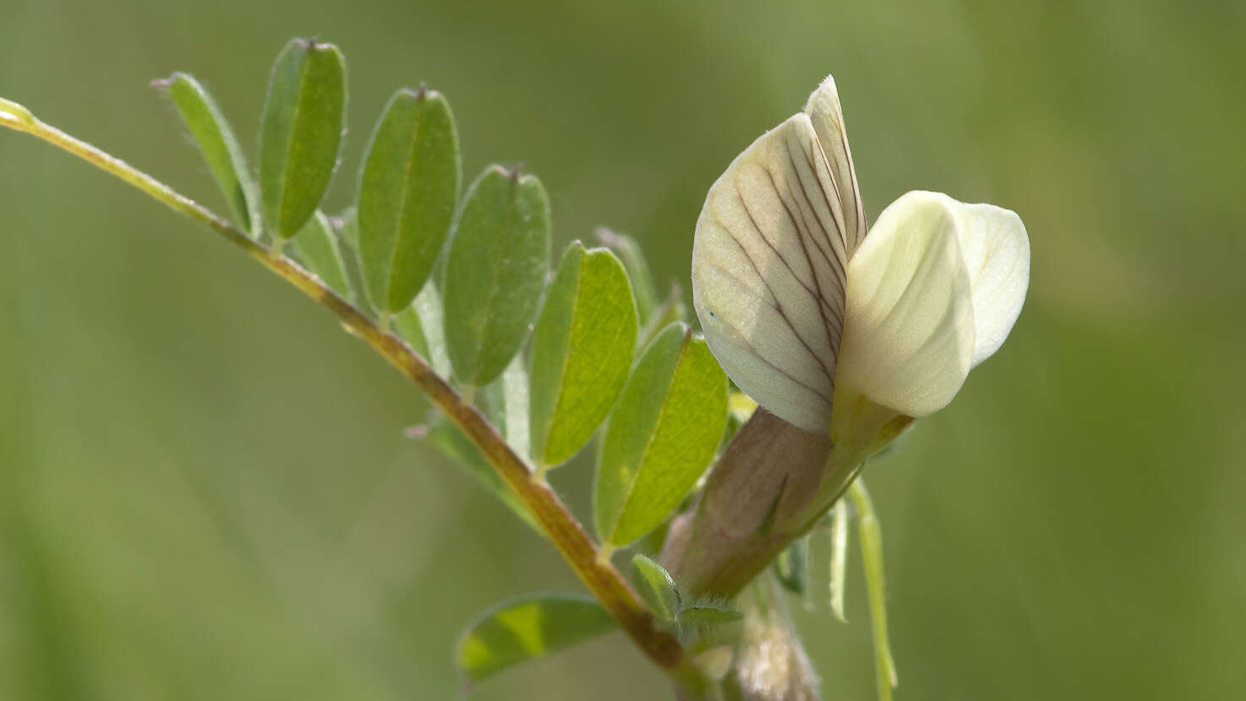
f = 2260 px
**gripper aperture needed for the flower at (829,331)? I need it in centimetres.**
Best guess: 1.4 cm.

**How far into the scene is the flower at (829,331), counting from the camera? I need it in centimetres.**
The camera is 10.8 cm from the flower at (829,331).

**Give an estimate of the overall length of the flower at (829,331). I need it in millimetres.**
Somewhere around 24 mm.

